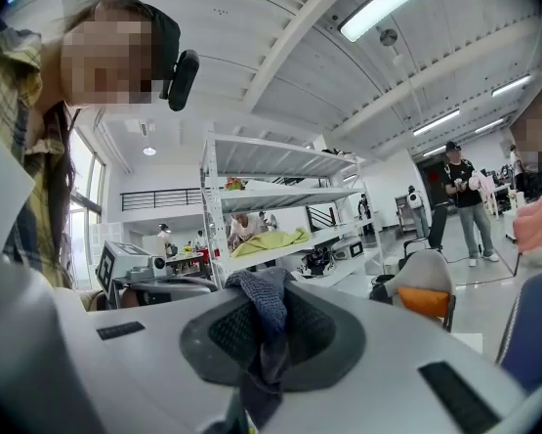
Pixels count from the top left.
Point 202,257 — depth? Tell me briefly.
Looking through the camera, point 202,257 is about 7.0 ft away.
closest to cam between point 254,114 and point 389,132? Tell me briefly.
For point 254,114 versus point 389,132, closer to the camera is point 254,114.
How far from the camera would you say point 308,109 is? Tell me briefly.
Relative to the camera, point 308,109 sits at a depth of 6.7 ft.
Tell me how far into the scene point 289,242 sits, measured from the camera. Tell me briefly.
The distance between the lens and point 289,242 is 3.6 ft.
